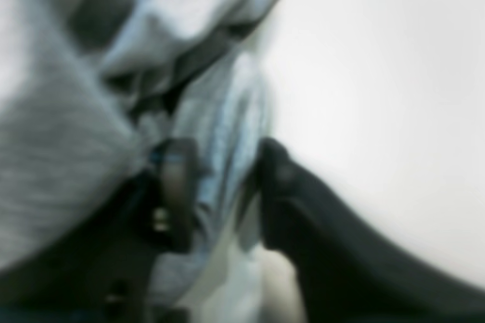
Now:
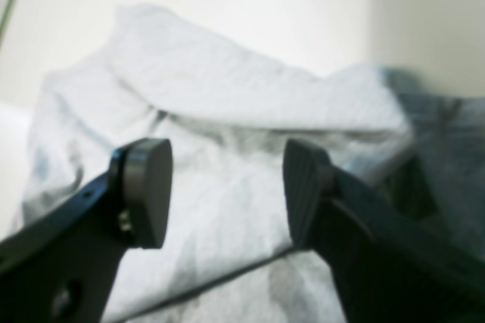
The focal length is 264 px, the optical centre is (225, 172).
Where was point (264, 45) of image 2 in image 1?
out of view
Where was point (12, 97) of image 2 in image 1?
out of view
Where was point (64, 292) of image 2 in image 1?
on the gripper
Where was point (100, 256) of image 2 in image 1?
on the gripper
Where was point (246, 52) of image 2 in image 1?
out of view
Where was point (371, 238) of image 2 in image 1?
on the gripper
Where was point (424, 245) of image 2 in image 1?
on the gripper
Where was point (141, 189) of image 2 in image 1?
on the gripper
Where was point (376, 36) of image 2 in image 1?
out of view
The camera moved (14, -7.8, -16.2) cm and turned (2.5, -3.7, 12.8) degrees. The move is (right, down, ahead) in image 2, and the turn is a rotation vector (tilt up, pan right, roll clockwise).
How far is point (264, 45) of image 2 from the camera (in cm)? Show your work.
Match in image 1: out of view, so can't triangulate
Depth by eye ≈ 23.8 cm
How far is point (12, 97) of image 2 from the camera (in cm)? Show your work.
Match in image 1: out of view, so can't triangulate
Depth by eye ≈ 45.8 cm
